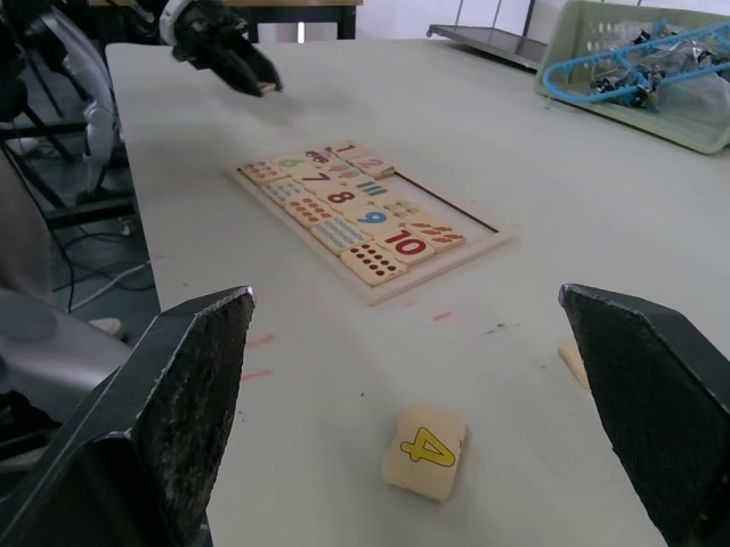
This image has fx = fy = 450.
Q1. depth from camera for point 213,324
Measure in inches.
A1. 3.1in

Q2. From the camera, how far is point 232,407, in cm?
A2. 8.7cm

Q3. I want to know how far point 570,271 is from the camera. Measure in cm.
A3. 28.0cm

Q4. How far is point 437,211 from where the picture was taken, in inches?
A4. 13.1in

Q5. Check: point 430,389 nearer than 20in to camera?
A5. yep

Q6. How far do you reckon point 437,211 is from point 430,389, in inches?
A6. 6.4in

